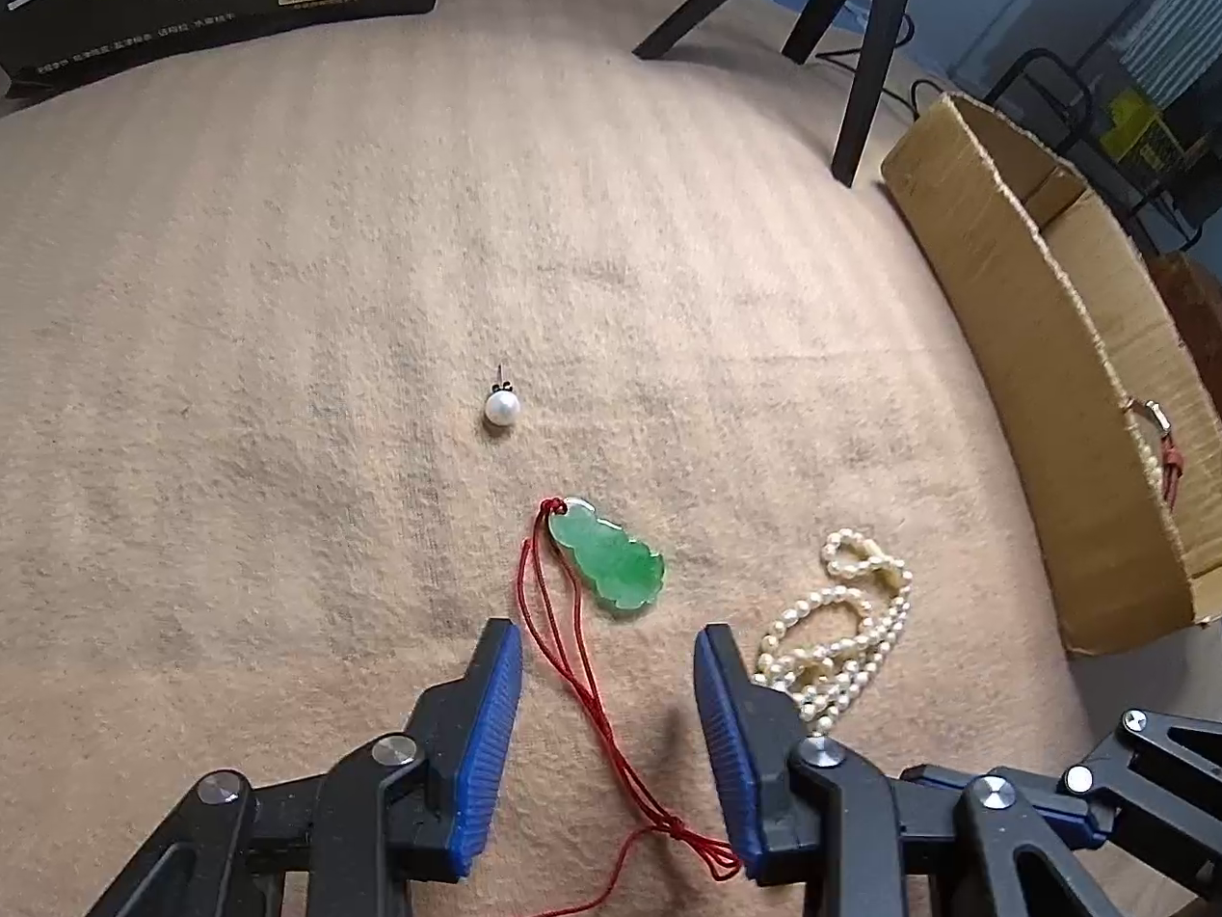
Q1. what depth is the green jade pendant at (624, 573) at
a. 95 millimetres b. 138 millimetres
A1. b

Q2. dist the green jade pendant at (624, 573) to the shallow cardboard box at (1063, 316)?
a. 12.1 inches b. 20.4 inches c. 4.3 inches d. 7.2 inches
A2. d

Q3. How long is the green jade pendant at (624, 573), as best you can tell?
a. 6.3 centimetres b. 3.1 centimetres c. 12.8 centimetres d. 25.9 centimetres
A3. b

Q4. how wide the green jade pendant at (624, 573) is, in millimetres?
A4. 15 millimetres

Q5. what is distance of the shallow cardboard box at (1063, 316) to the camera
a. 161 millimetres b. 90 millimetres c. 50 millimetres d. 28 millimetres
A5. a

